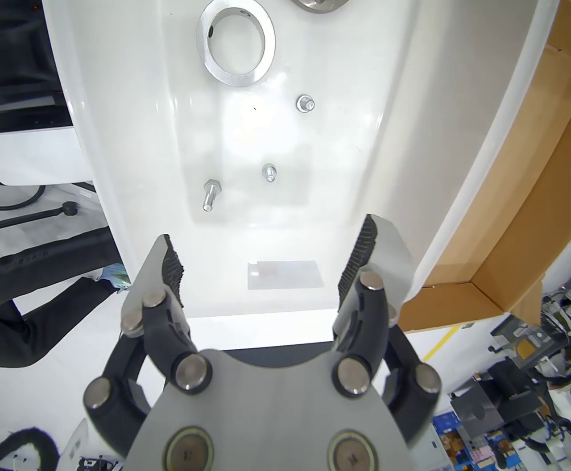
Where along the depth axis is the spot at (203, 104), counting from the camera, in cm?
Roughly 16.1cm from the viewpoint.
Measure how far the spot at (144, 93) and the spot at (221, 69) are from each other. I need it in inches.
Roughly 2.4in.
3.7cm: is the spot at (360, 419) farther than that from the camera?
yes
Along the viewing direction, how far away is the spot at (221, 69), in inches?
Somewhere near 5.5in.
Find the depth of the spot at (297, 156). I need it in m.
I'd estimate 0.191m.
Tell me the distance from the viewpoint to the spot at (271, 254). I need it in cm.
Roughly 25.2cm from the viewpoint.
